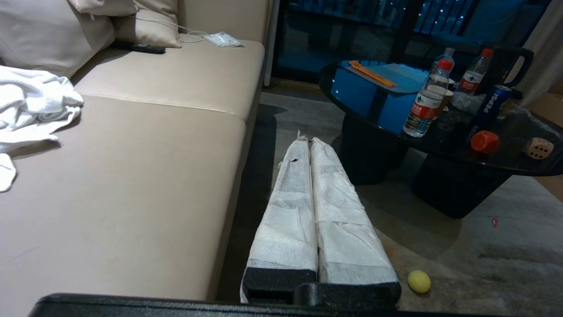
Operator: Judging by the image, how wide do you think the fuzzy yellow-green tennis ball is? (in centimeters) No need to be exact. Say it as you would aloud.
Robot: Seven centimetres.
